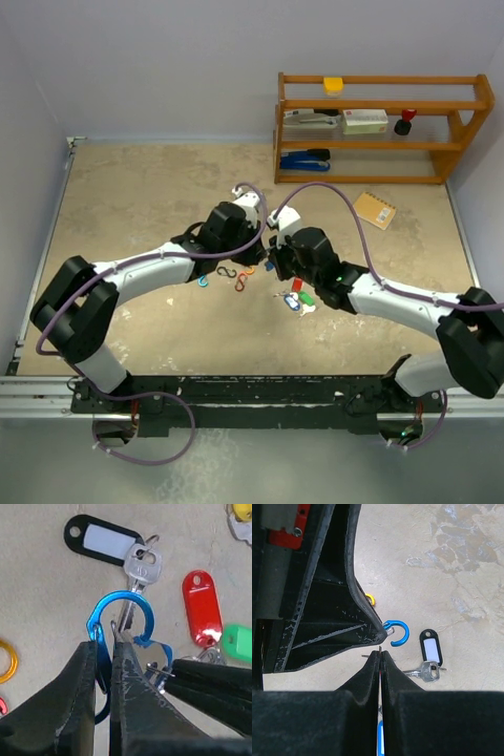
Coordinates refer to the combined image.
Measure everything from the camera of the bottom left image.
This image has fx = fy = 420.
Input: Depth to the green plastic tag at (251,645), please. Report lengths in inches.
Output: The camera is 10.7 inches from the green plastic tag at (251,645).
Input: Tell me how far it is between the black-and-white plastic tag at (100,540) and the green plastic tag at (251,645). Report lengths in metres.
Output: Looks like 0.121 metres.
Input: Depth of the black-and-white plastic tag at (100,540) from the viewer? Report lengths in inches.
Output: Its depth is about 9.3 inches.
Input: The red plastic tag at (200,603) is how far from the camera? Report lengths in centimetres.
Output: Depth: 26.1 centimetres.
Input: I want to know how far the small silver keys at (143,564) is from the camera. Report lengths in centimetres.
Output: The camera is 24.6 centimetres from the small silver keys at (143,564).
